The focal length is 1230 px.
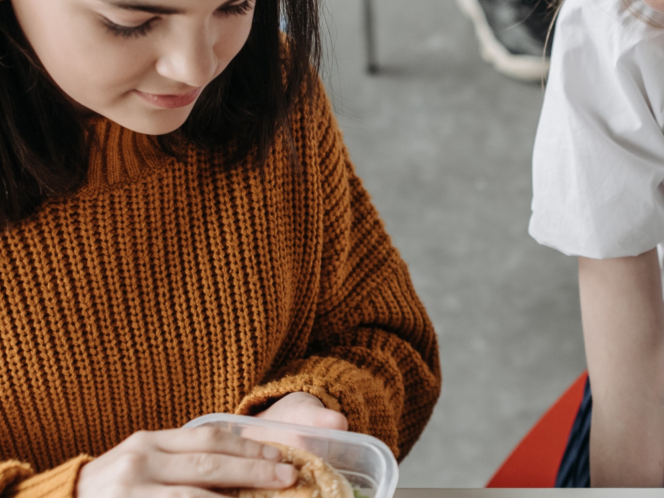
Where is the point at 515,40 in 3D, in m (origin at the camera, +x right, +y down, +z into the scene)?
(0.44, -0.50, 2.94)

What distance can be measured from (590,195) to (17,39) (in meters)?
0.52

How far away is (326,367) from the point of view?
120 centimetres

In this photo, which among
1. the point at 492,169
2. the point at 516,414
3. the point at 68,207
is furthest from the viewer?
the point at 492,169

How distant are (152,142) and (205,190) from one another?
0.23ft

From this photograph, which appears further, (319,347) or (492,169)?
(492,169)

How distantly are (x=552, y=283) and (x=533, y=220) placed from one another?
51.9 inches

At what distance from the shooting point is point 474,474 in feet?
7.21

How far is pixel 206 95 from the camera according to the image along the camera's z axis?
1.12m

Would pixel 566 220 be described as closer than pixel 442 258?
Yes

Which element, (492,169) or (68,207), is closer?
(68,207)

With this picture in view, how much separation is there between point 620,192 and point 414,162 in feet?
5.30

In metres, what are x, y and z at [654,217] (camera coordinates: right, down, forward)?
(0.31, -0.03, 1.18)

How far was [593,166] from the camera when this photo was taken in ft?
3.81

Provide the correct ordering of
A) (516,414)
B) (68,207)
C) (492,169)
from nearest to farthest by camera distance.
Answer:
1. (68,207)
2. (516,414)
3. (492,169)

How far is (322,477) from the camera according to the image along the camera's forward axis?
912 mm

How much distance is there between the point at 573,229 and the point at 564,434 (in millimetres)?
372

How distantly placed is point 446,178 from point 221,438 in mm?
1877

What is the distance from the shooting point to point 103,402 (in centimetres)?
120

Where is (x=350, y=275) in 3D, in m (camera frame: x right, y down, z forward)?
(0.02, 0.03, 1.28)

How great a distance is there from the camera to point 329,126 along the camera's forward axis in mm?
1235

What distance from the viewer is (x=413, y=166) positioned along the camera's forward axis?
276cm

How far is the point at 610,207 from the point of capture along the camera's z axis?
1.17 meters
